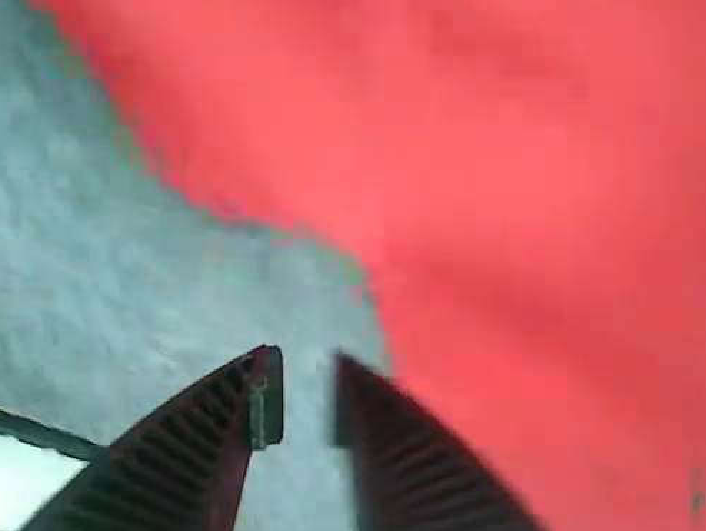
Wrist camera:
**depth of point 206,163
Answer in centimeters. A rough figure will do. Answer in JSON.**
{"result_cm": 17}

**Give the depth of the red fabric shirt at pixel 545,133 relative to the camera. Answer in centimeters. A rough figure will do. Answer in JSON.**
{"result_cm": 16}

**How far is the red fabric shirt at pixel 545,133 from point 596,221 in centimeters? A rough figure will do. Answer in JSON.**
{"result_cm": 3}

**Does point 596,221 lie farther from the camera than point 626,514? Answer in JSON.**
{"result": false}

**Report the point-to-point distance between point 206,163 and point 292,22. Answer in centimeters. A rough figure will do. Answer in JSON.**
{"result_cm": 4}

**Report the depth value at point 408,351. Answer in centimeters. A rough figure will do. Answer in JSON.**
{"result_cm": 20}

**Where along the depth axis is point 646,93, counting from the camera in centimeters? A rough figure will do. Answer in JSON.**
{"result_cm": 15}

